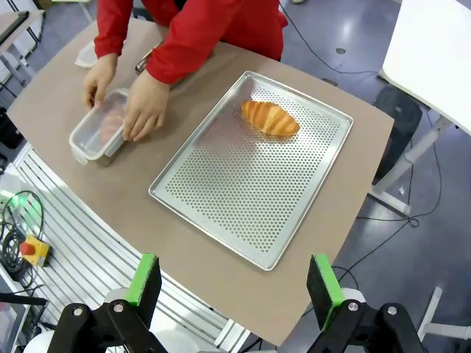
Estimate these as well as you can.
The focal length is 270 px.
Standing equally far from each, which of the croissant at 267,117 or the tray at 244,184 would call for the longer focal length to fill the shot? the croissant
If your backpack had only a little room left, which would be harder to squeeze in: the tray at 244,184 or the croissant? the tray
